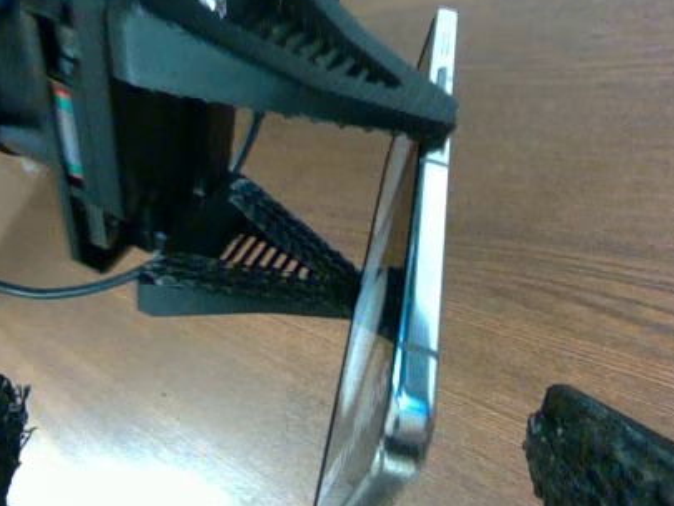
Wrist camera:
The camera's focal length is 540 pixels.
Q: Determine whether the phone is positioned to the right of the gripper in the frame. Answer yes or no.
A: Yes.
